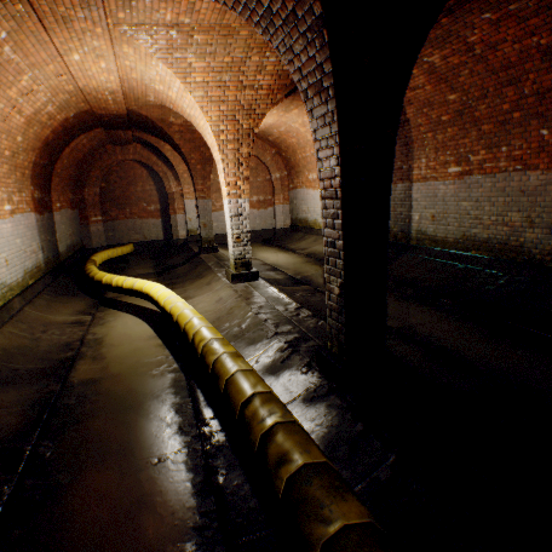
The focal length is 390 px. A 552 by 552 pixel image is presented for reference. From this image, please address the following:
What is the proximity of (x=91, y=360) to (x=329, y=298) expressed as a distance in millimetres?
4133

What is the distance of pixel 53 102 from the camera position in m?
7.96

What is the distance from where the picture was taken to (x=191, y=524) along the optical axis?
112 inches

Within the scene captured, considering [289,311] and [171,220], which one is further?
[171,220]

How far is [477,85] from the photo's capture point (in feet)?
25.2

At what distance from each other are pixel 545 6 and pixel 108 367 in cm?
799

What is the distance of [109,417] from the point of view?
4.29 meters

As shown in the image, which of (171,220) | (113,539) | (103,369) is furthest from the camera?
(171,220)

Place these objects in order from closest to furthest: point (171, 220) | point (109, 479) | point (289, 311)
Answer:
point (109, 479)
point (289, 311)
point (171, 220)

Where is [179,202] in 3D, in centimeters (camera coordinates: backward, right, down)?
(-1712, -439, -328)

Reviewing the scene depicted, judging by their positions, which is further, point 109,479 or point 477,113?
point 477,113

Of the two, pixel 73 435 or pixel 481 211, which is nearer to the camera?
pixel 73 435

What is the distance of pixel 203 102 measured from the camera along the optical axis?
7.10 metres

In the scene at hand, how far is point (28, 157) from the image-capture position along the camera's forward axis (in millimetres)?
8768

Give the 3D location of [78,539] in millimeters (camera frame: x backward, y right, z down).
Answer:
(-2704, -1481, 1968)

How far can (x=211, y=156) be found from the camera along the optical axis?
1242 cm

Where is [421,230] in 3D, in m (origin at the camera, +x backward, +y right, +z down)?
(-10.30, 3.63, -1.13)

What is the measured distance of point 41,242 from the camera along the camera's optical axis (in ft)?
32.4

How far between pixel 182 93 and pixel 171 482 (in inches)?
259

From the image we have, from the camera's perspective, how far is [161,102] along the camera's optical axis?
8.54 m

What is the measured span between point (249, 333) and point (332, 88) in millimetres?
3601

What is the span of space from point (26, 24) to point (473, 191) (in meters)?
8.44

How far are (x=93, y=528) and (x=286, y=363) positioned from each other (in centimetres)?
251
